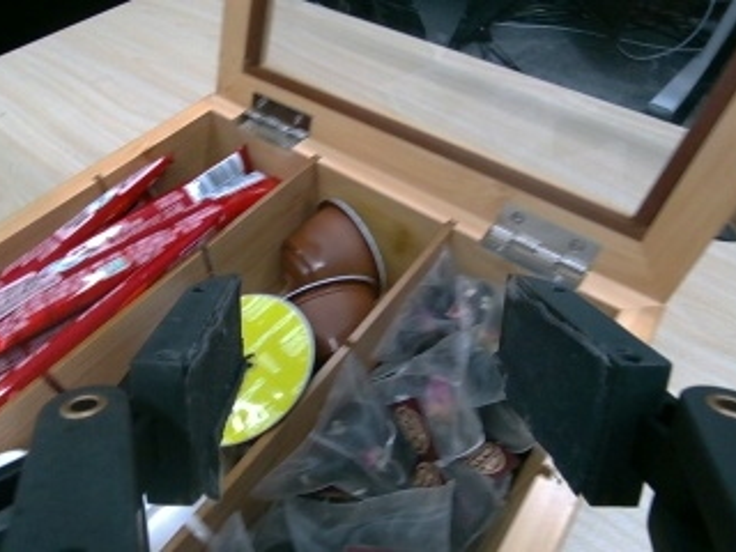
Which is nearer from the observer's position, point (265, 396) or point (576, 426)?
point (576, 426)

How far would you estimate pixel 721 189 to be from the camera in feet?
0.55

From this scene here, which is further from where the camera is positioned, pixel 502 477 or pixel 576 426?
pixel 502 477

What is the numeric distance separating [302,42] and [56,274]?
151mm

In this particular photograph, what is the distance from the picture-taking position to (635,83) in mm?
1620

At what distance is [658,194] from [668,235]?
1.5 centimetres

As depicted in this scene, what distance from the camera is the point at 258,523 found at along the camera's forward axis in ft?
0.53

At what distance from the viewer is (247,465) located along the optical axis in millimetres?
139

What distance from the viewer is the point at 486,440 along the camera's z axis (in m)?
0.18

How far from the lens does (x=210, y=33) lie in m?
0.46

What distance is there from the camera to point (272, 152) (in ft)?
0.78

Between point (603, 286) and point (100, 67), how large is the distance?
0.43 metres

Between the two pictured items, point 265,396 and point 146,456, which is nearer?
point 146,456

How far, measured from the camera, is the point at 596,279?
19.0cm

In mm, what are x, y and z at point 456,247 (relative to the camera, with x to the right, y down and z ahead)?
(35, -12, 204)

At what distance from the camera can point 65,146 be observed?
342 millimetres

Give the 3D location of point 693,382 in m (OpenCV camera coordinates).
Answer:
(0.156, 0.051, 0.252)

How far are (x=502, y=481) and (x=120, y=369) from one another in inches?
5.55

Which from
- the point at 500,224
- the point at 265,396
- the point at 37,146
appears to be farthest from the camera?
the point at 37,146

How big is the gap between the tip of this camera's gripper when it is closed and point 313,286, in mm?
88

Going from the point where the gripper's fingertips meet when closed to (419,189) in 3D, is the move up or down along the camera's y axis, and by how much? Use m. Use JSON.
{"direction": "up", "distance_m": 0.043}

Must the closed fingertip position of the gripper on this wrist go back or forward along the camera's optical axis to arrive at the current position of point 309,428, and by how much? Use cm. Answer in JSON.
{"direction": "forward", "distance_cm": 4.6}

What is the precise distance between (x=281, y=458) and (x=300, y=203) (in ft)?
0.39

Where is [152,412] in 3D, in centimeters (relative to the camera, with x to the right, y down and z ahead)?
(-2.6, 1.6, 5.8)

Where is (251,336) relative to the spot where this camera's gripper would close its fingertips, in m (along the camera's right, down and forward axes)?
(-0.038, 0.014, 0.050)

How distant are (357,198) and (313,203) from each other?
27 mm

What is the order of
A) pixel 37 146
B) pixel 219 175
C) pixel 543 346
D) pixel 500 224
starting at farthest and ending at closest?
pixel 37 146 > pixel 219 175 > pixel 500 224 > pixel 543 346
